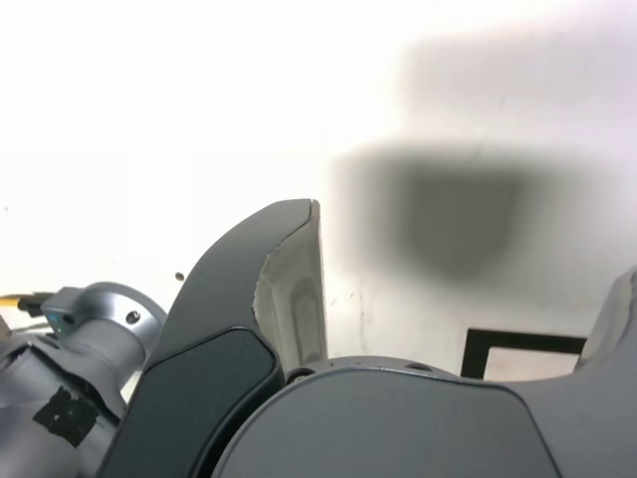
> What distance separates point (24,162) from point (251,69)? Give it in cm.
approx. 20.6 cm
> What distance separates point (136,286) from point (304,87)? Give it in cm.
approx. 23.3 cm
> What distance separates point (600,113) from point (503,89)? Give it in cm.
approx. 5.1 cm
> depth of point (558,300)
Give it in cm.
approx. 26.1 cm
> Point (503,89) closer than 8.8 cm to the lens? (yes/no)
no
